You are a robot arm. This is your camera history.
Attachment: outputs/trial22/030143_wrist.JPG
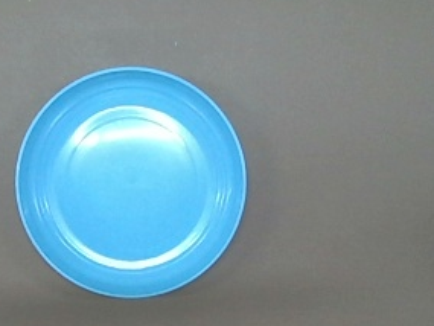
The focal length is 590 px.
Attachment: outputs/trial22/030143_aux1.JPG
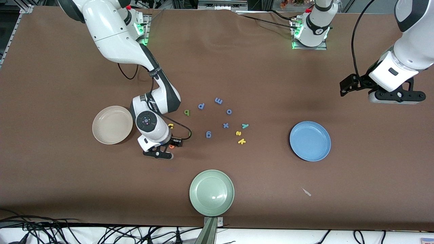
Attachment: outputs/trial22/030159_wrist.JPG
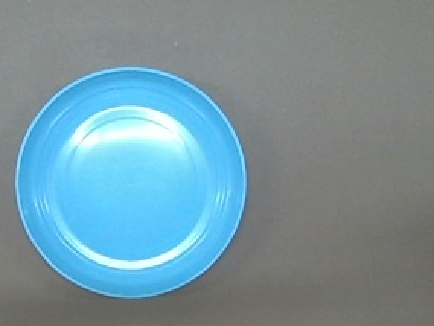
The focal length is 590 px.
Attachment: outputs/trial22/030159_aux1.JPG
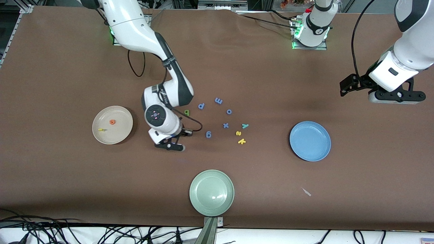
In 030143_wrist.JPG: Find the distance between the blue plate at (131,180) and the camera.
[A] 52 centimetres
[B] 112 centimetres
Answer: A
